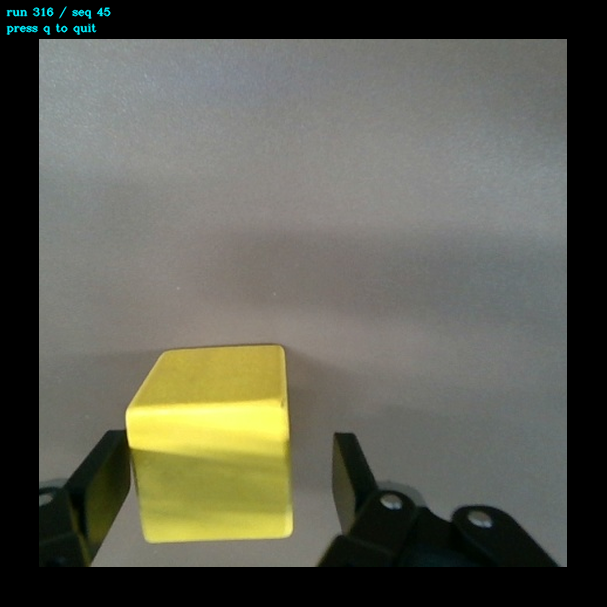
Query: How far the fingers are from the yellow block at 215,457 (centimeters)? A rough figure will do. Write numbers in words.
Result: three centimetres
